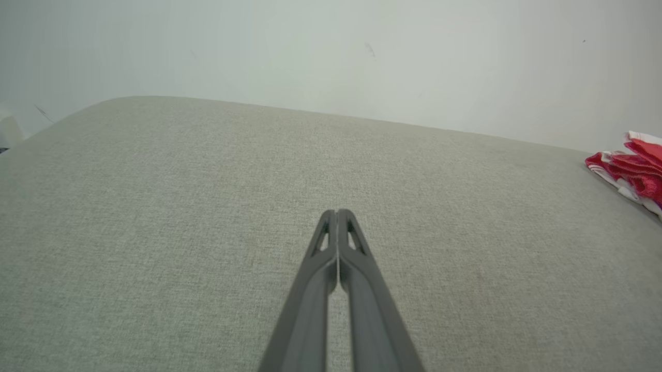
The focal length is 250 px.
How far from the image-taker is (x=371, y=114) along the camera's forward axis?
2.293 feet

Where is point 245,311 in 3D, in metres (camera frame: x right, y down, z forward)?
(-0.050, 0.081, 0.152)

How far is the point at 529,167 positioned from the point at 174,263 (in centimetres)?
41.1

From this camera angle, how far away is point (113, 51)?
591 millimetres

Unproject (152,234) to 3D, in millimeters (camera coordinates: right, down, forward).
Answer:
(-129, 41, 183)

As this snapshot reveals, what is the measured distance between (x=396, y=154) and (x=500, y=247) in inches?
5.79

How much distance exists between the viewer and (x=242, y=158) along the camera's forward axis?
0.871ft

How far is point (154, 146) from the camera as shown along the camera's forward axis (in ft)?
0.879

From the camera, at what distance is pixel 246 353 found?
136mm

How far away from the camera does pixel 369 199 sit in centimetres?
23.7

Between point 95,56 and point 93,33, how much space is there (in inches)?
2.21

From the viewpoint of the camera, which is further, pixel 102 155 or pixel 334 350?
pixel 102 155

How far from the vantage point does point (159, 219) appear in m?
0.193

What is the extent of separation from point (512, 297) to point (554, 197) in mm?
170

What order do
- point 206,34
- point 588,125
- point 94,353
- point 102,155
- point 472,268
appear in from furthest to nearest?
point 588,125 > point 206,34 > point 102,155 > point 472,268 > point 94,353

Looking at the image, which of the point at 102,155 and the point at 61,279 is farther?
the point at 102,155

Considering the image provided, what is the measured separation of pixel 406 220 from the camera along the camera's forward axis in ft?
0.733

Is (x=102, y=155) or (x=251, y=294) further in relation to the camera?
(x=102, y=155)

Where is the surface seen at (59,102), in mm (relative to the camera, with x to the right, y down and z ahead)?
(-744, -210, 663)

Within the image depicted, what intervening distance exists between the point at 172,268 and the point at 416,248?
0.578 ft

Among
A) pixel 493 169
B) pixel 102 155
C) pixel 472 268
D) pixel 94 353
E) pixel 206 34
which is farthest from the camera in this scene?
pixel 206 34

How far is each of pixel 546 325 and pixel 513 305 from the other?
2.3 cm

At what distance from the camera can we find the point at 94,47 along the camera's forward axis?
0.583m
